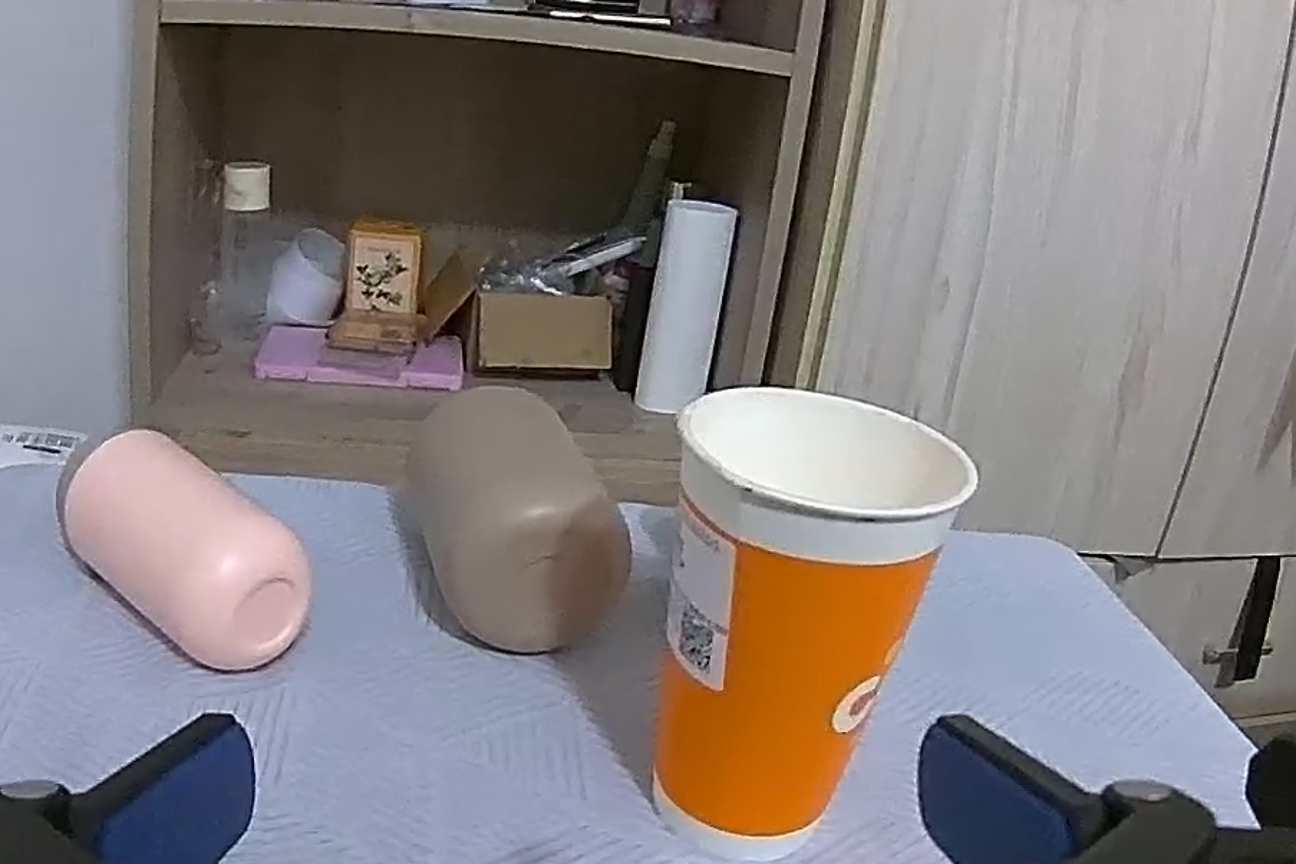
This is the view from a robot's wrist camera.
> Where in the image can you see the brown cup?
x=518, y=523
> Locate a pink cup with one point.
x=188, y=544
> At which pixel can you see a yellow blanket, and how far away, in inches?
Not in this picture.
